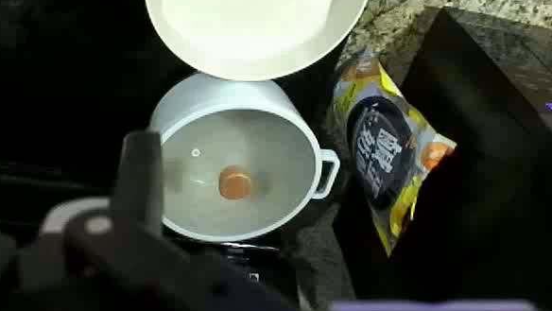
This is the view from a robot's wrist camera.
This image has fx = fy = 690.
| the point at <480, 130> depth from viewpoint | 36 inches |
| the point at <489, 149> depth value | 35 inches |
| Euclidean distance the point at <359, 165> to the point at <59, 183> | 17 inches |
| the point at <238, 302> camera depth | 4 inches |
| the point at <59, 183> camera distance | 34 inches |
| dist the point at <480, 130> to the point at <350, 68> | 8 inches |
